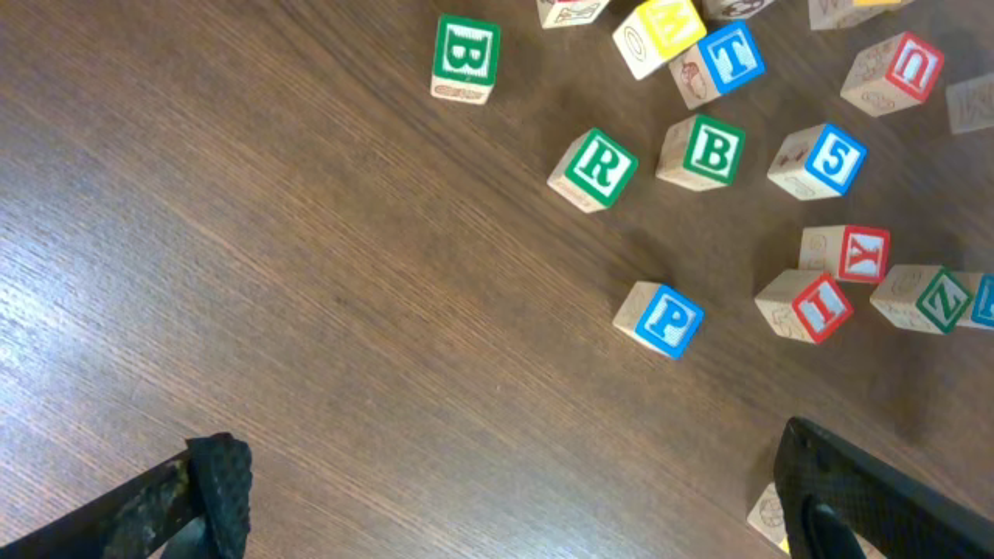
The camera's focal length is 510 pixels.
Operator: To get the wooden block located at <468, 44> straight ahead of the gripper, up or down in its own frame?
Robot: Up
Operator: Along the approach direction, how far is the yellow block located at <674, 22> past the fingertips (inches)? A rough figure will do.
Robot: 9 in
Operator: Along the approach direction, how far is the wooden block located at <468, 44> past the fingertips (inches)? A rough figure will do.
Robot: 8 in
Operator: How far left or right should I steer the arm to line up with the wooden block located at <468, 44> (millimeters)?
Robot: Left by 14 mm
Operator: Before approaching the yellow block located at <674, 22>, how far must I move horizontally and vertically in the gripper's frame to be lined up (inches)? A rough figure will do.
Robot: Right by 4 in, up by 3 in
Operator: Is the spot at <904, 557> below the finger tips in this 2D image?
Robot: Yes
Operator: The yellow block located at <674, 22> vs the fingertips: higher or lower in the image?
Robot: Higher
